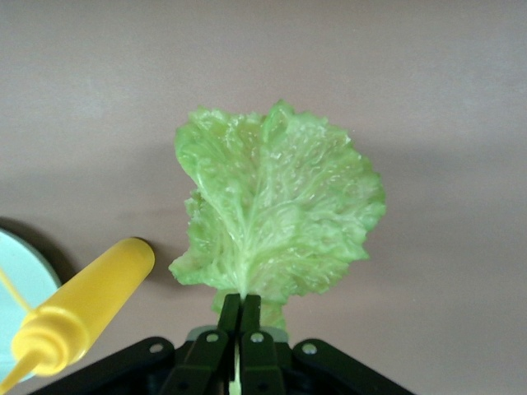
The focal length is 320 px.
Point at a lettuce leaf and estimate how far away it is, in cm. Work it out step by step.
Position in the image: (284, 206)
Opposite edges: (187, 210), (378, 218)
Span in pixels = √((378 − 187)² + (218 − 210)²) = 191 px
Actual span ≈ 9.9 cm
Distance = focal length × actual span ÷ span in pixels = 320 × 9.9 ÷ 191 = 16.6 cm
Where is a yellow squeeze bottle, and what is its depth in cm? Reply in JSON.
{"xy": [58, 332], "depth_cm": 20.4}
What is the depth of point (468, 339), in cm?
36.5
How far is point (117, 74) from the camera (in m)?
0.31
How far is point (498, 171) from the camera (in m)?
0.32
